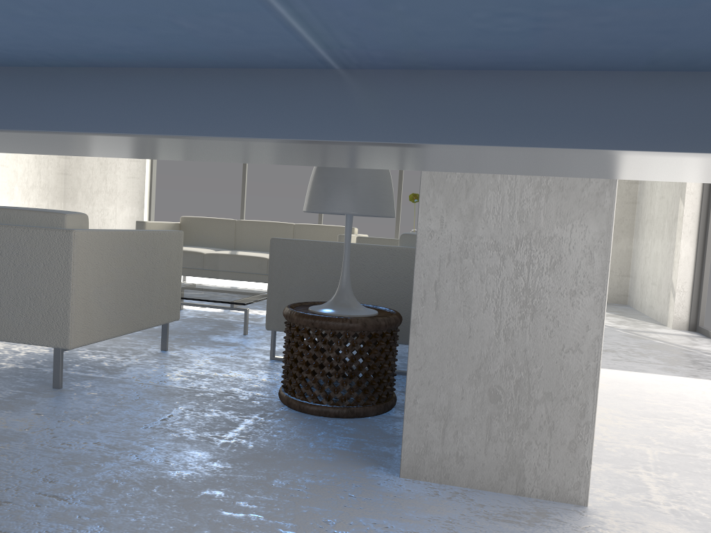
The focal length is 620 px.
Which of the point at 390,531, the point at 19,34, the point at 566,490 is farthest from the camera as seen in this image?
the point at 566,490

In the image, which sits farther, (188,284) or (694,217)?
(694,217)

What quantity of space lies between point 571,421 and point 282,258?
1645mm

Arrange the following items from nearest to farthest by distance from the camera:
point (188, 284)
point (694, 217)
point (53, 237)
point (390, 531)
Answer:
point (390, 531)
point (53, 237)
point (188, 284)
point (694, 217)

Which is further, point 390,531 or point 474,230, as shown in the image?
point 474,230

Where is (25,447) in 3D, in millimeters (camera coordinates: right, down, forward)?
(-920, 504, 1717)

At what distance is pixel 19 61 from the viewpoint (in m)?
0.33

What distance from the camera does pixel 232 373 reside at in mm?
2666

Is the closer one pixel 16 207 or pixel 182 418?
pixel 182 418

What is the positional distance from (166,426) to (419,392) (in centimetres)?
85

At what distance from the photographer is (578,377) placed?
1.55m

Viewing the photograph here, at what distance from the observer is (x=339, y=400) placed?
7.08 ft

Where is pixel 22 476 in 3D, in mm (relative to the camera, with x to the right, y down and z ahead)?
(-828, 522, 1532)

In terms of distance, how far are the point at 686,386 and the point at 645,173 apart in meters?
3.03

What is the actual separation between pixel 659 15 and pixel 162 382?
97.8 inches

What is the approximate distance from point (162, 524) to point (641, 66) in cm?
137

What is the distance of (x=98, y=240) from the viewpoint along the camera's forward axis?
235 cm

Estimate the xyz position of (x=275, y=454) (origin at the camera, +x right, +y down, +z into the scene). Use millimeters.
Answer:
(-232, 544, 1783)

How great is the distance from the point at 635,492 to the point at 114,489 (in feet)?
4.46

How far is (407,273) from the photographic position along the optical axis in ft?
9.02

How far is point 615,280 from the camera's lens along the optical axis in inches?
263

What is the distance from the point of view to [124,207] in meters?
7.96

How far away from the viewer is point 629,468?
6.05 ft
